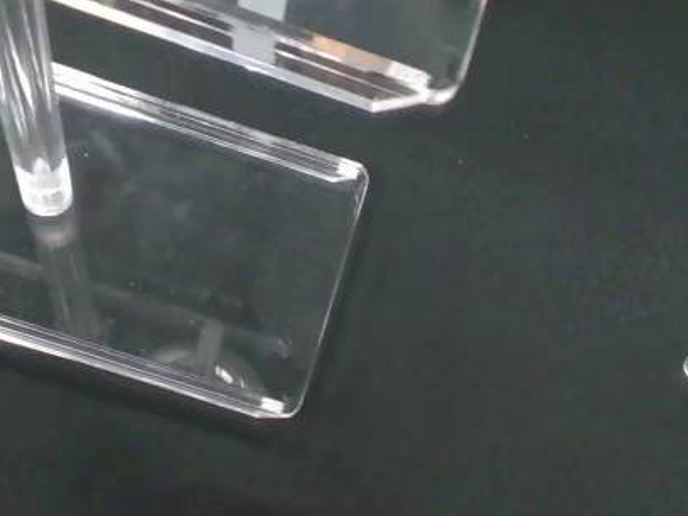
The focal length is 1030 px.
Point (585, 59) — depth? Roughly is fine.
=> Approximately 40 centimetres.
Looking at this photo, what's the depth of point (137, 71)? Roughly is fine.
=> Approximately 37 centimetres.
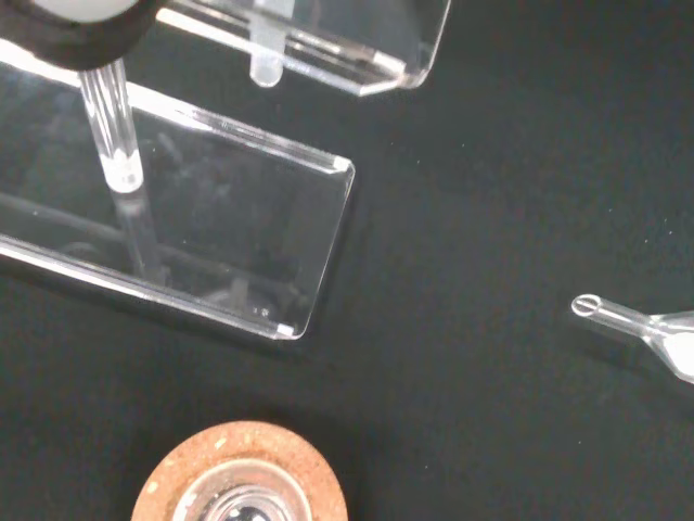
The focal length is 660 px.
Point (518, 304) — depth? Roughly is fine.
=> Approximately 32 centimetres.
Looking at this photo, what's the depth of point (423, 50)? Roughly is fine.
=> Approximately 14 centimetres.
